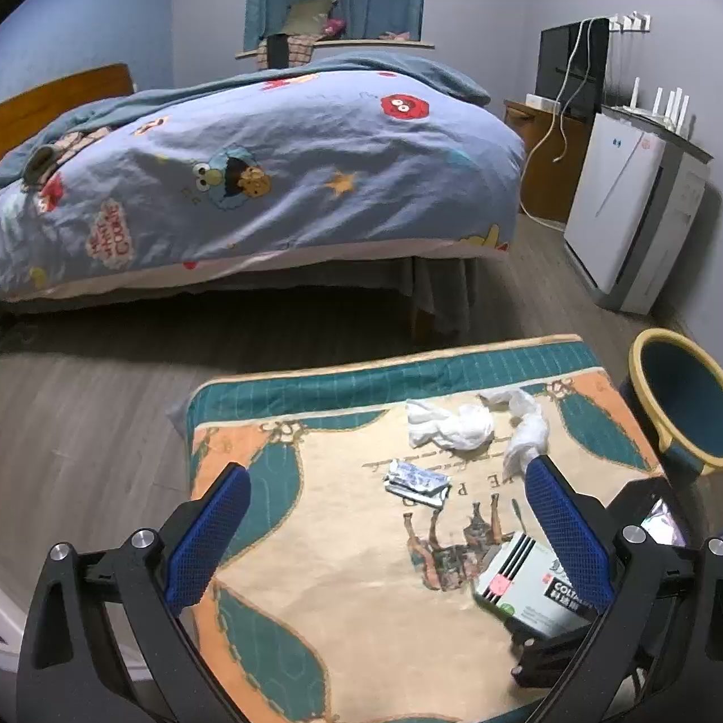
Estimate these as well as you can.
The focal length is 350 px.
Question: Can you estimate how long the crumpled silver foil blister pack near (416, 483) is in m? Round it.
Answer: 0.06m

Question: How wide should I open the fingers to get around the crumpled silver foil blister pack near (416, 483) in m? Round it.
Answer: 0.03m

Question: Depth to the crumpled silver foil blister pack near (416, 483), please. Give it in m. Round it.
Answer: 0.31m

